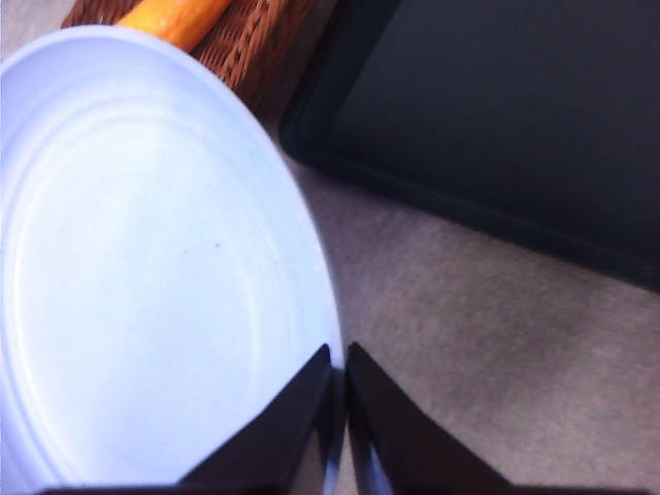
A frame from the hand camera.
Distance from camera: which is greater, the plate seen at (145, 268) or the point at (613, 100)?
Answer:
the point at (613, 100)
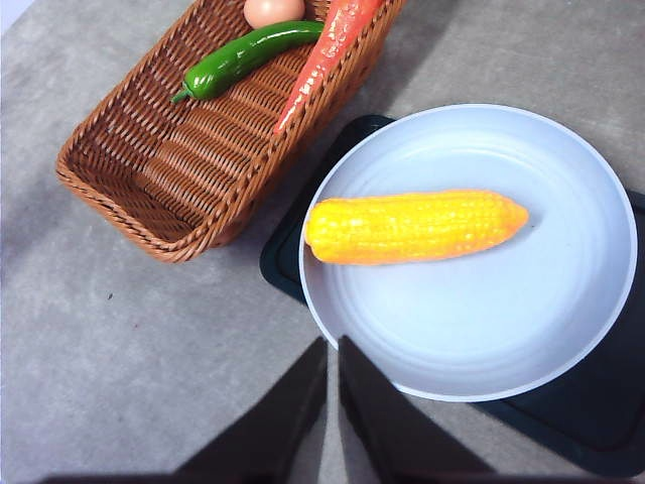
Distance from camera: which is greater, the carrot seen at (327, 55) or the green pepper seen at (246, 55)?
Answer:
the green pepper
